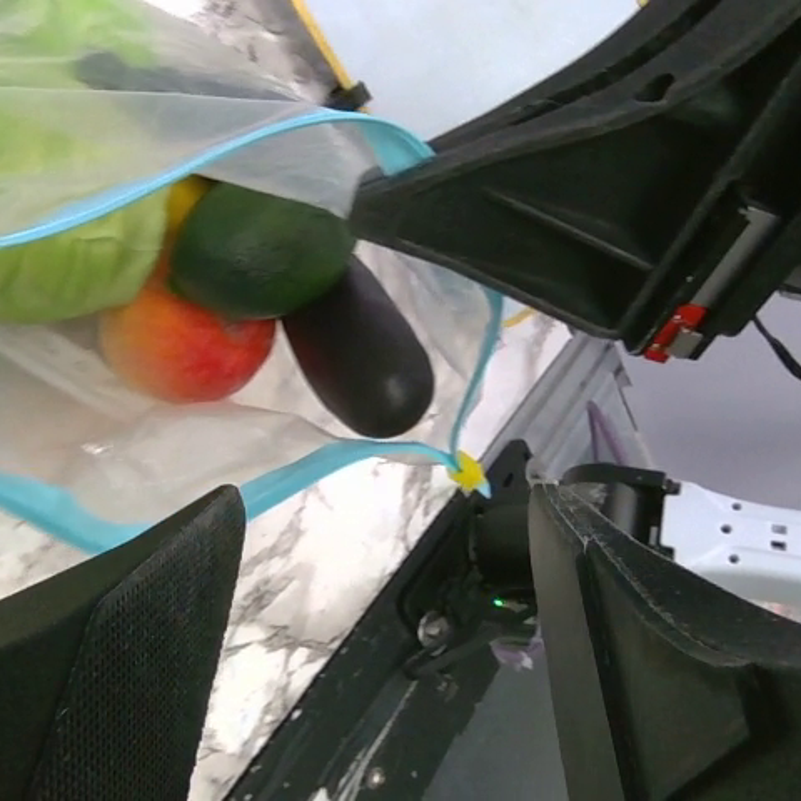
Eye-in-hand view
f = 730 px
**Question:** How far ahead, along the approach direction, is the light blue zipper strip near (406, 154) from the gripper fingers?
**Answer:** The light blue zipper strip near (406, 154): 89 millimetres.

